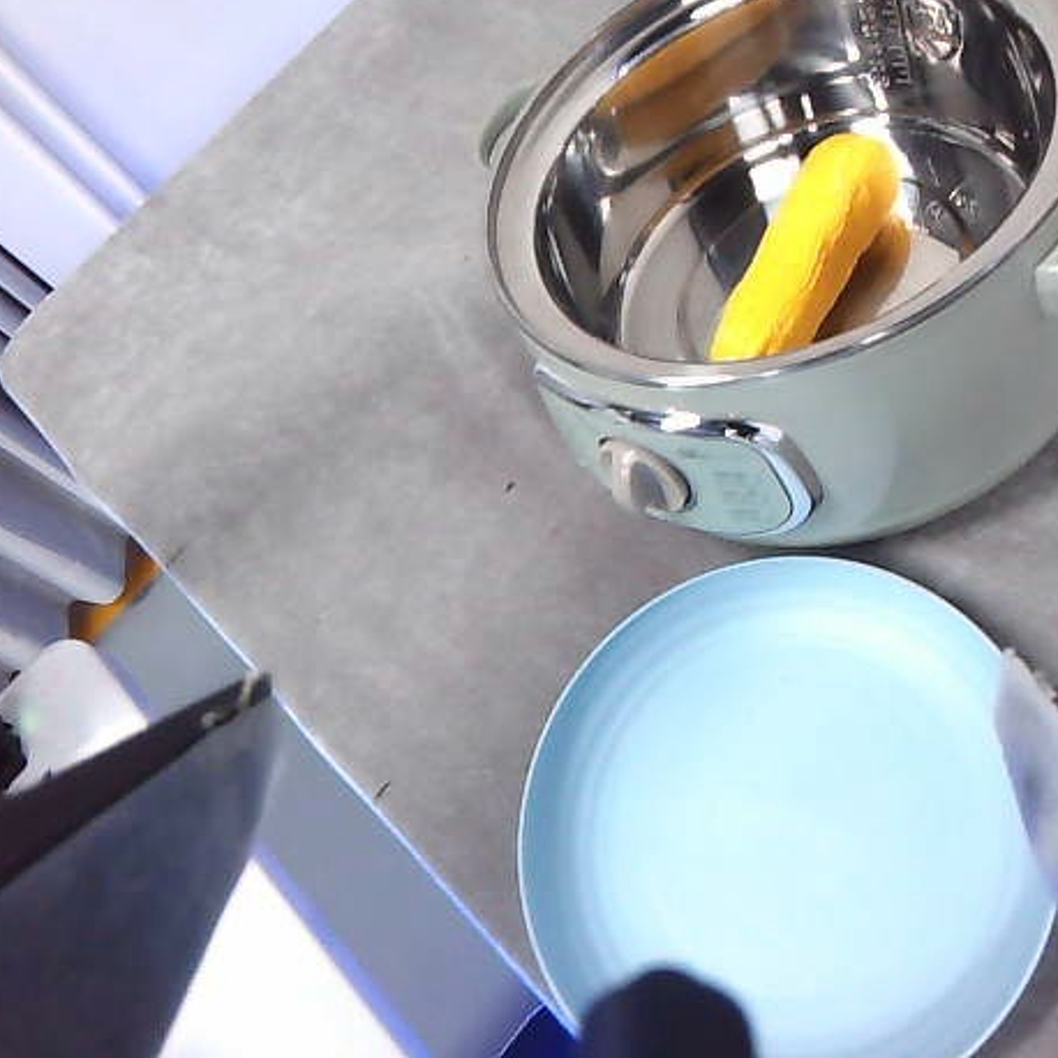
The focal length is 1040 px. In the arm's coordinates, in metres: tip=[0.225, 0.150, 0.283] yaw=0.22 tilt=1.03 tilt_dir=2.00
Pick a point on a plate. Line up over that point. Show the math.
Plate: pixel (772, 814)
Where the gripper would land: (901, 1037)
Offset right in the image ≈ -0.037 m
Offset up in the image ≈ 0.076 m
Image right, in the arm's axes = (cos(yaw), sin(yaw)) = (cos(0.22), sin(0.22)) = (0.976, 0.218)
Image up, in the arm's axes = (-sin(yaw), cos(yaw)) = (-0.218, 0.976)
Move = offset right × image right + offset up × image up = -0.037 × (0.976, 0.218) + 0.076 × (-0.218, 0.976) = (-0.053, 0.066) m
Goal = tip + move = (0.225, 0.150) + (-0.053, 0.066) = (0.172, 0.216) m
Distance to move = √((-0.053)² + 0.066²) = 0.085 m
Lined up to begin with (within 0.02 m)? 0.085 ≥ 0.02, so no
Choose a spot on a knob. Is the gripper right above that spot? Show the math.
Knob: pixel (643, 481)
Where the gripper would land: (901, 1037)
Offset right in the image ≈ -0.062 m
Offset up in the image ≈ 0.177 m
Image right, in the arm's axes = (cos(yaw), sin(yaw)) = (cos(0.22), sin(0.22)) = (0.976, 0.218)
Image up, in the arm's axes = (-sin(yaw), cos(yaw)) = (-0.218, 0.976)
Move = offset right × image right + offset up × image up = -0.062 × (0.976, 0.218) + 0.177 × (-0.218, 0.976) = (-0.099, 0.159) m
Goal = tip + move = (0.225, 0.150) + (-0.099, 0.159) = (0.126, 0.309) m
Distance to move = √((-0.099)² + 0.159²) = 0.187 m
Lined up (within 0.02 m)? 0.187 ≥ 0.02, so no
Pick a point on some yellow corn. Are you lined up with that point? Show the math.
Yellow corn: pixel (832, 213)
Where the gripper would land: (901, 1037)
Offset right in the image ≈ 0.022 m, after correcting for the viewing angle (in raw pixels, the point is left of the landing spot)
Offset up in the image ≈ 0.283 m
Image right, in the arm's axes = (cos(yaw), sin(yaw)) = (cos(0.22), sin(0.22)) = (0.976, 0.218)
Image up, in the arm's axes = (-sin(yaw), cos(yaw)) = (-0.218, 0.976)
Move = offset right × image right + offset up × image up = 0.022 × (0.976, 0.218) + 0.283 × (-0.218, 0.976) = (-0.040, 0.281) m
Goal = tip + move = (0.225, 0.150) + (-0.040, 0.281) = (0.185, 0.431) m
Distance to move = √((-0.040)² + 0.281²) = 0.284 m
Lined up (within 0.02 m)? 0.284 ≥ 0.02, so no
